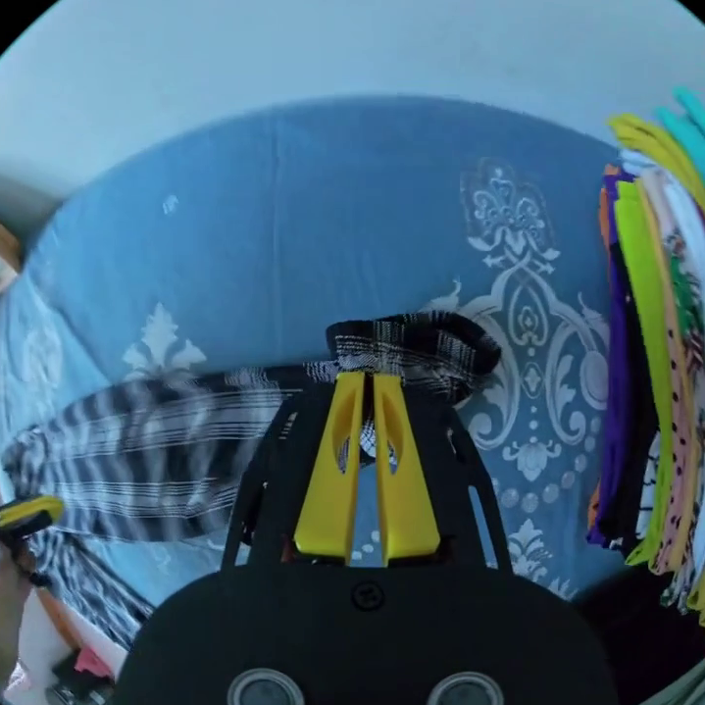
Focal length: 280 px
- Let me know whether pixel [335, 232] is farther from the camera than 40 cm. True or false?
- false
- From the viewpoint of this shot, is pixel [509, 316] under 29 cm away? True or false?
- true
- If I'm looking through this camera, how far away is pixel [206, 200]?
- 23.6 cm
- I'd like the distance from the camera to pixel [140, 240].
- 24.4 cm
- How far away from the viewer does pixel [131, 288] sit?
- 24.0 cm
